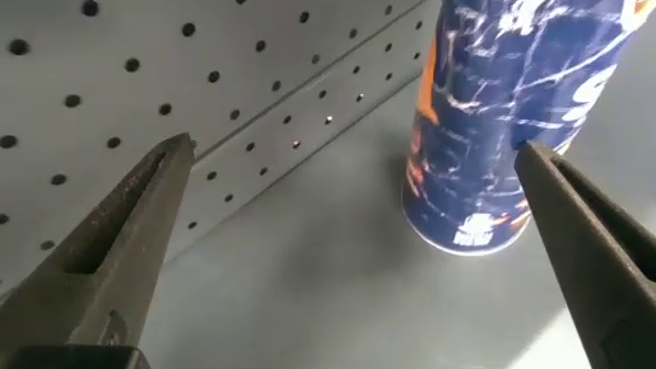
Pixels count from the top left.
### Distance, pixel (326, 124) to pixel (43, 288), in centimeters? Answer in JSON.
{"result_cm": 18.7}

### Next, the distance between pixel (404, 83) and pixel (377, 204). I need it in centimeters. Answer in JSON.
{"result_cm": 8.6}

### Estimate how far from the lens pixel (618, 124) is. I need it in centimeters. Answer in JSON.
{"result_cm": 25.2}

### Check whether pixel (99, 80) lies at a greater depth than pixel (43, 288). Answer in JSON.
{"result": true}

